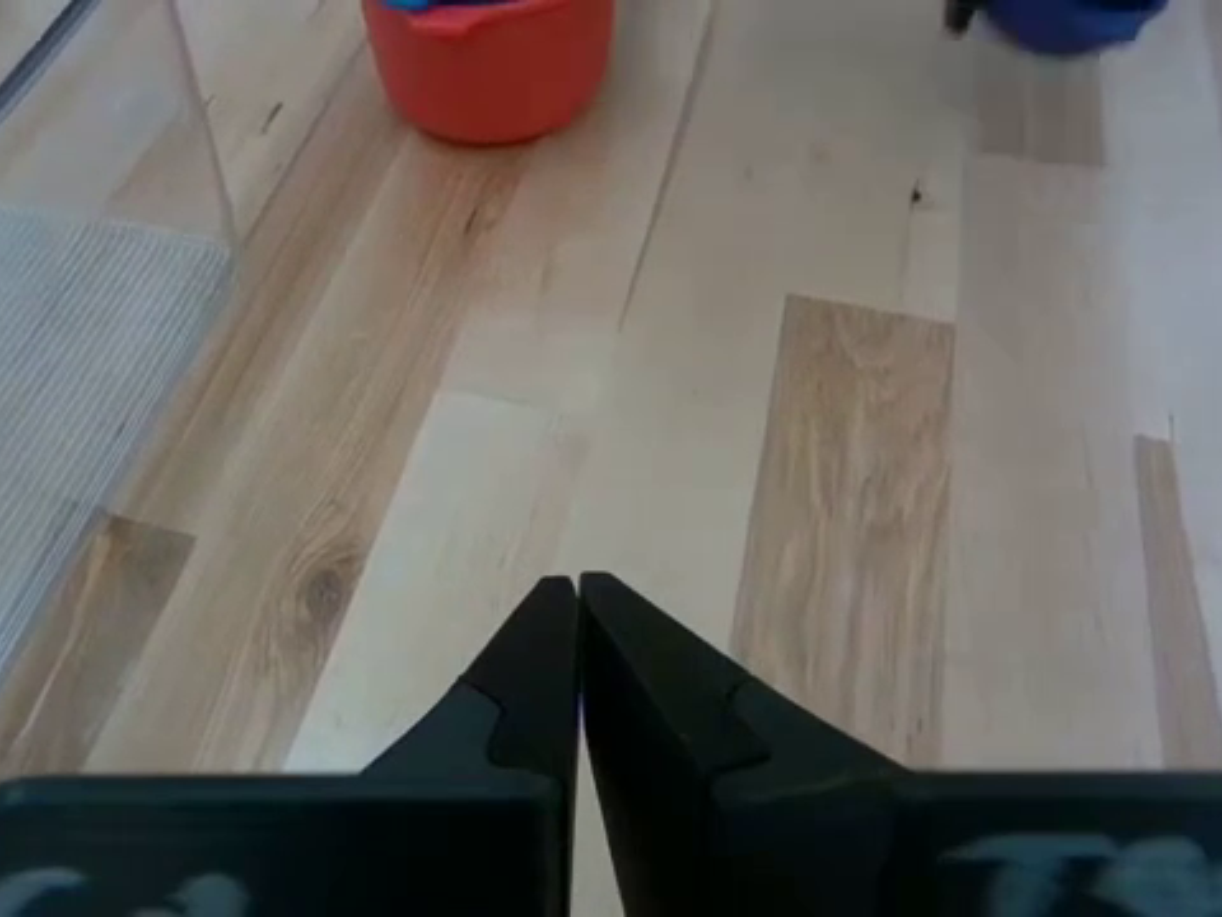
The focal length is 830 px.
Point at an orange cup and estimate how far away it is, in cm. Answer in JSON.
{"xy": [492, 67], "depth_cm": 23.6}
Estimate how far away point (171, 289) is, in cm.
24.6
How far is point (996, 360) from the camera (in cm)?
21.8
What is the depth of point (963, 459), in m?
0.203
